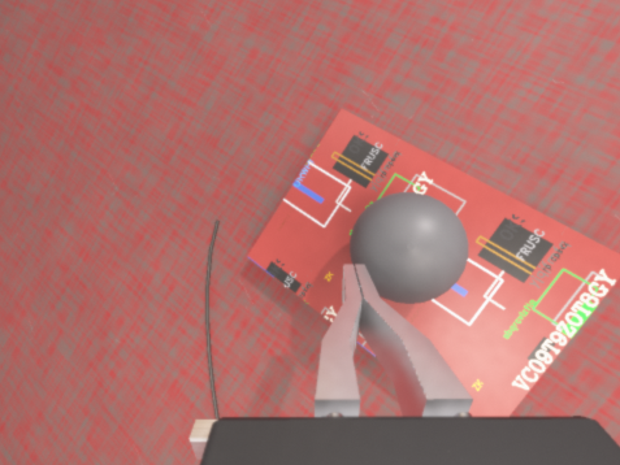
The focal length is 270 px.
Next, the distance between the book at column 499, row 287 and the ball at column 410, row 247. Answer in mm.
The actual distance between the book at column 499, row 287 and the ball at column 410, row 247 is close to 95mm.
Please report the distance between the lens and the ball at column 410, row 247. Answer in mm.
Looking through the camera, the ball at column 410, row 247 is about 132mm away.
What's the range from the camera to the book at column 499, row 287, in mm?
From where the picture was taken, the book at column 499, row 287 is about 180mm away.
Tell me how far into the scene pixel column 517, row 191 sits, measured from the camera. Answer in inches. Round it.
The z-distance from the camera to pixel column 517, row 191 is 8in.
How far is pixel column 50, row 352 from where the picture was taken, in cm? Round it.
In this image, the depth of pixel column 50, row 352 is roughly 30cm.
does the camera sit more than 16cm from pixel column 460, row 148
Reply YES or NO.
YES
